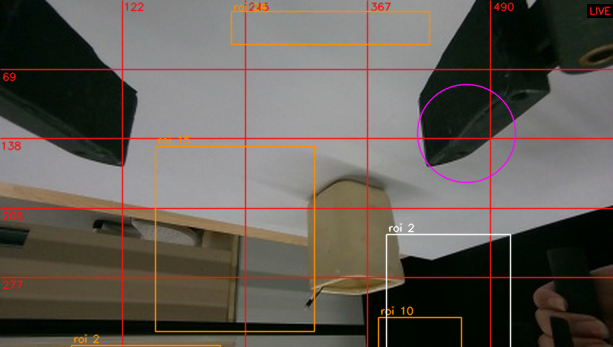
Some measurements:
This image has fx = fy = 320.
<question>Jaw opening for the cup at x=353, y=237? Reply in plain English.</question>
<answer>Around 9.9 centimetres across.</answer>
